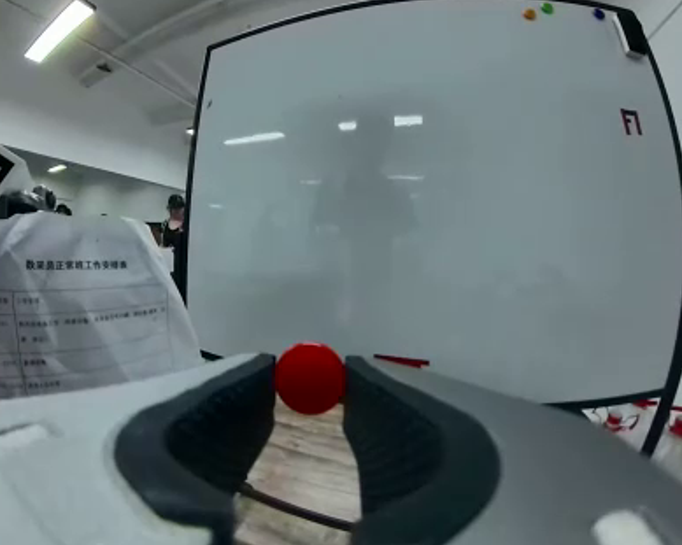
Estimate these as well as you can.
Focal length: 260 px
| less depth (the spot at pixel (463, 7) vs the red magnet @ (311, 377)) | red magnet @ (311, 377) |
| the spot at pixel (328, 14) camera range (cm) | 48 |
| the spot at pixel (365, 232) camera distance (cm) | 51 |
